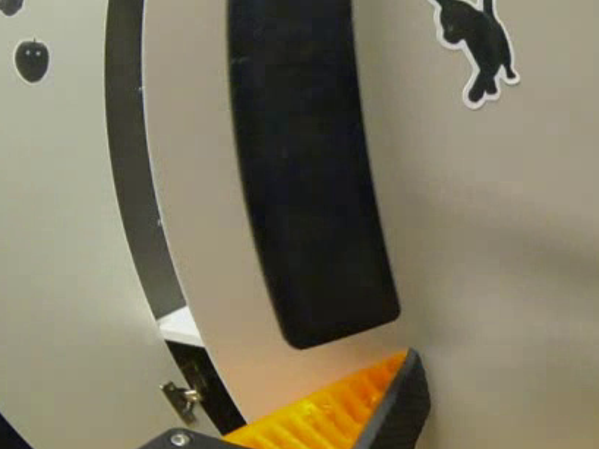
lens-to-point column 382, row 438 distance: 11.4 centimeters
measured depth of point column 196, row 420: 50.6 centimeters
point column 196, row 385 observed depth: 52.3 centimeters
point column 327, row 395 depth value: 13.0 centimeters
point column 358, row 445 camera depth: 10.6 centimeters
